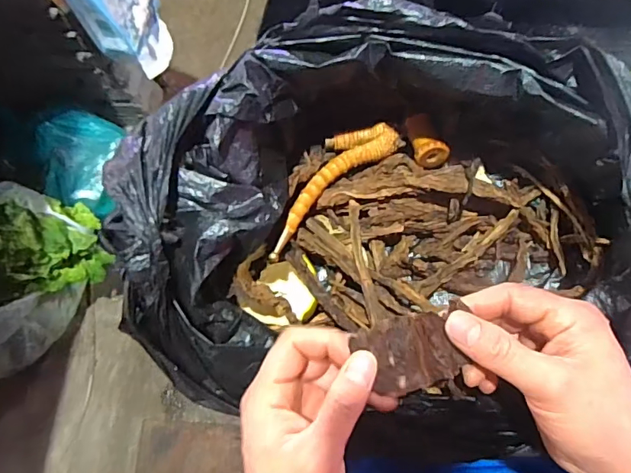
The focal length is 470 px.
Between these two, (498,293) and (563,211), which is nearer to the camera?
(498,293)

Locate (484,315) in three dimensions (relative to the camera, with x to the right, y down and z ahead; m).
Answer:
(0.097, 0.045, 0.260)

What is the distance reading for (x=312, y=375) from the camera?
293 millimetres

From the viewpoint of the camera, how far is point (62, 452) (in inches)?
44.16

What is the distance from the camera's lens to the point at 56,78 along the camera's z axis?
3.625 feet

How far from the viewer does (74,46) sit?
1038mm

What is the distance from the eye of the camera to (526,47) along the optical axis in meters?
0.290

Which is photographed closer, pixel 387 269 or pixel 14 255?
pixel 387 269

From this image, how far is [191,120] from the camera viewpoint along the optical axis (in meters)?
0.302

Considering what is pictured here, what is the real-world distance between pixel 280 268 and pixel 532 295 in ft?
0.648

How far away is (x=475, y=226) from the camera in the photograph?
35.3 cm

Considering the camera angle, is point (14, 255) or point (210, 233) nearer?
point (210, 233)

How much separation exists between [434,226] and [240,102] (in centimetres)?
17.4

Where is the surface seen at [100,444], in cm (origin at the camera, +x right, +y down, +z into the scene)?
(-49.0, 48.0, 111.4)

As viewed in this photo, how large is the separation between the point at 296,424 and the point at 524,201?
0.241 metres

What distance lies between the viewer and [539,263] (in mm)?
358

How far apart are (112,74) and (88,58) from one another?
0.219 feet

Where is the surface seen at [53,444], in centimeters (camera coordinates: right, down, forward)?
(-60.3, 48.6, 113.6)

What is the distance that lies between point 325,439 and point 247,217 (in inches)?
5.53

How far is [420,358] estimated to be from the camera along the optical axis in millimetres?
266

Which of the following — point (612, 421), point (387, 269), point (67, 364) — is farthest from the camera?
point (67, 364)

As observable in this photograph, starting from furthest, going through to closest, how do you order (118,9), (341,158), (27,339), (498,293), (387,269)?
(27,339), (118,9), (341,158), (387,269), (498,293)

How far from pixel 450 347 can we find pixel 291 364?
0.301 feet
